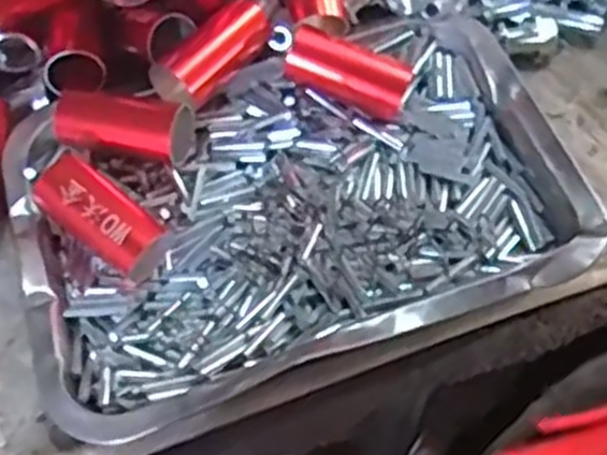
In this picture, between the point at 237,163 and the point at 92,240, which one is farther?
the point at 237,163

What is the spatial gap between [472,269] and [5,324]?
8.70 inches

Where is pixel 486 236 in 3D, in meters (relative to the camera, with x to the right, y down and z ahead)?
(0.086, 0.004, 0.399)

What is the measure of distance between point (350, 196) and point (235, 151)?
6.2 cm

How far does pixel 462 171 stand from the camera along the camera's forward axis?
16.47 inches

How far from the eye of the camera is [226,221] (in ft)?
1.322

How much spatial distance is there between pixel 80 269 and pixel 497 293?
0.192 m

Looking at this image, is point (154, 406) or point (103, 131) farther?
point (103, 131)

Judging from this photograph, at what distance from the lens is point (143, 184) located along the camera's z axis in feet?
1.352

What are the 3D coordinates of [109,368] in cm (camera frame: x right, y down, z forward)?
(-8.4, 6.1, 36.1)

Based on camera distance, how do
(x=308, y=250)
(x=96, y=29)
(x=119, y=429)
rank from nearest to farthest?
1. (x=119, y=429)
2. (x=308, y=250)
3. (x=96, y=29)

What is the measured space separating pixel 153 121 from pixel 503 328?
0.625 ft

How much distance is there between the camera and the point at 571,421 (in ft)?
0.927

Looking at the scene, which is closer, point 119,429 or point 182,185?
point 119,429

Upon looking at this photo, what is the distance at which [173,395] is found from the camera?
354 mm

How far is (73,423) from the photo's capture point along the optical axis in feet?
1.128

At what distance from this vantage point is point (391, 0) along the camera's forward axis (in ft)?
1.502

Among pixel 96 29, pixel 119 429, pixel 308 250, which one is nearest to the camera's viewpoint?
pixel 119 429

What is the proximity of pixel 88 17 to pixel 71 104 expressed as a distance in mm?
70

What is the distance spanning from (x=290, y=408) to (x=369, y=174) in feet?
0.403

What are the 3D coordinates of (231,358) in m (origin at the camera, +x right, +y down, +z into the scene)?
(-0.032, 0.058, 0.368)

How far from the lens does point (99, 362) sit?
363 mm

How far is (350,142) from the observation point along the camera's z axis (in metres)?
0.432
